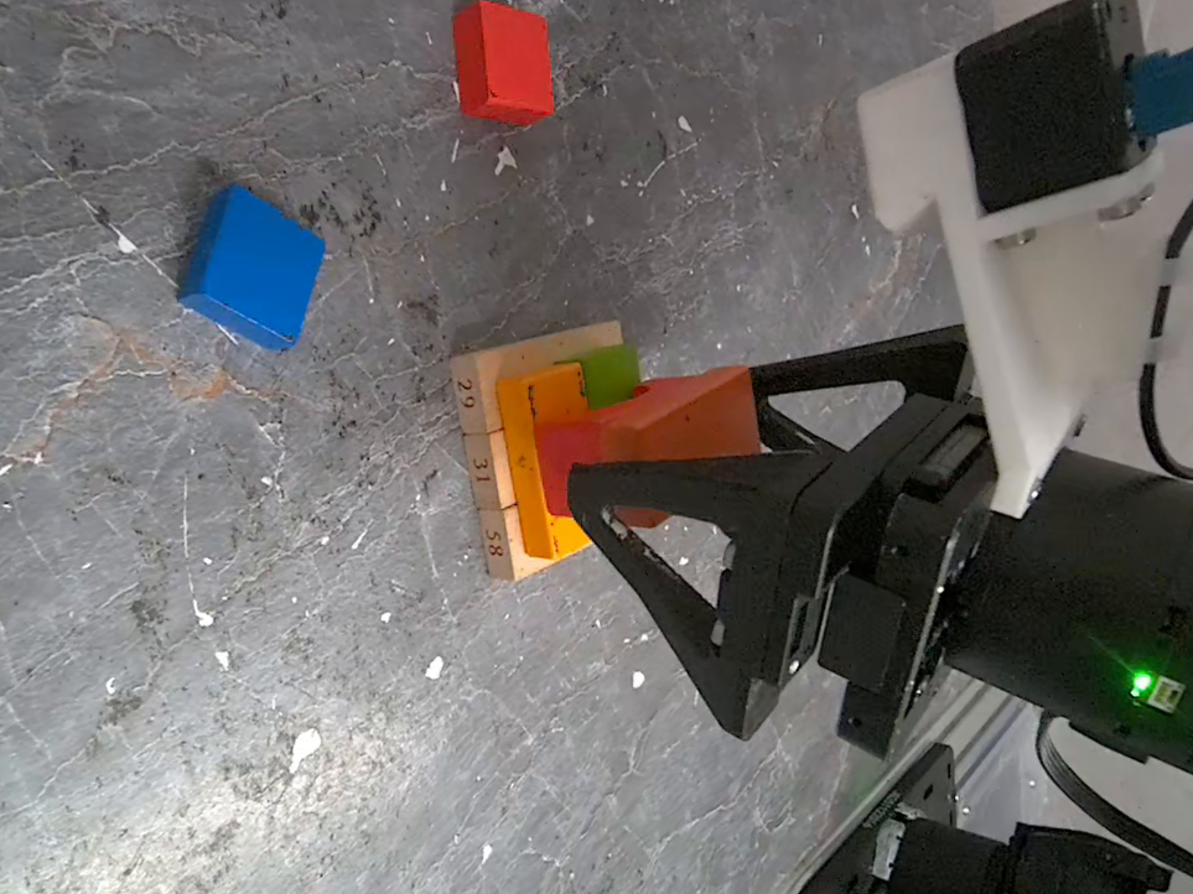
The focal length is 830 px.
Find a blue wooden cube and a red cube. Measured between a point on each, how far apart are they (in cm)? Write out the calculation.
Blue wooden cube: at (259, 253), depth ~ 22.1 cm
Red cube: at (498, 36), depth ~ 27.0 cm
Offset across the image ~ 10.3 cm
Depth offset = 27.0 - 22.1 = 4.9 cm
Straight-line distance = sqrt(offset across the image**2 + depth offset**2) = sqrt(10.3**2 + 4.9**2) = 11.4 cm
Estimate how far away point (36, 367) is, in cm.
20.0
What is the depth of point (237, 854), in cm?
24.1
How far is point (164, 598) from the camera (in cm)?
22.3
